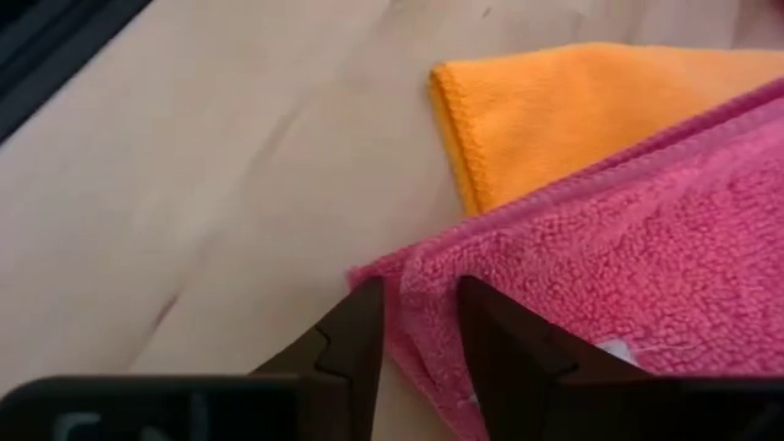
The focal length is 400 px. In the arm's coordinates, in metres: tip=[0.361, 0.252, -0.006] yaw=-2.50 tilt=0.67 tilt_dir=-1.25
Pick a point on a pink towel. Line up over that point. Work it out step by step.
Pink towel: pixel (635, 250)
Where the gripper would land: (427, 290)
Offset right in the picture: about 0.062 m
Offset up in the picture: about 0.013 m
Picture right, in the arm's axes = (cos(yaw), sin(yaw)) = (cos(-2.50), sin(-2.50)) = (-0.801, -0.598)
Picture up, in the arm's axes = (-sin(yaw), cos(yaw)) = (0.598, -0.801)
Move = offset right * picture right + offset up * picture up = 0.062 * (-0.801, -0.598) + 0.013 * (0.598, -0.801) = (-0.042, -0.047) m
Goal = tip + move = (0.361, 0.252) + (-0.042, -0.047) = (0.319, 0.205) m
Length of the move = sqrt((-0.042)^2 + (-0.047)^2) = 0.063 m
Already lined up (within 0.02 m)? 0.063 >= 0.02, so no
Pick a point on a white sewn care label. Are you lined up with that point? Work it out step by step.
White sewn care label: pixel (619, 344)
Where the gripper would land: (427, 290)
Offset right in the picture: about 0.054 m
Offset up in the picture: about -0.015 m
Picture right, in the arm's axes = (cos(yaw), sin(yaw)) = (cos(-2.50), sin(-2.50)) = (-0.801, -0.598)
Picture up, in the arm's axes = (-sin(yaw), cos(yaw)) = (0.598, -0.801)
Move = offset right * picture right + offset up * picture up = 0.054 * (-0.801, -0.598) + (-0.015) * (0.598, -0.801) = (-0.052, -0.020) m
Goal = tip + move = (0.361, 0.252) + (-0.052, -0.020) = (0.309, 0.232) m
Length of the move = sqrt((-0.052)^2 + (-0.020)^2) = 0.056 m
Lined up (within 0.02 m)? 0.056 >= 0.02, so no
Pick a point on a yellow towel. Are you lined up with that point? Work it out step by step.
Yellow towel: pixel (540, 110)
Where the gripper would land: (427, 290)
Offset right in the picture: about 0.041 m
Offset up in the picture: about 0.060 m
Picture right, in the arm's axes = (cos(yaw), sin(yaw)) = (cos(-2.50), sin(-2.50)) = (-0.801, -0.598)
Picture up, in the arm's axes = (-sin(yaw), cos(yaw)) = (0.598, -0.801)
Move = offset right * picture right + offset up * picture up = 0.041 * (-0.801, -0.598) + 0.060 * (0.598, -0.801) = (0.003, -0.073) m
Goal = tip + move = (0.361, 0.252) + (0.003, -0.073) = (0.364, 0.179) m
Length of the move = sqrt(0.003^2 + (-0.073)^2) = 0.073 m
Lined up (within 0.02 m)? 0.073 >= 0.02, so no
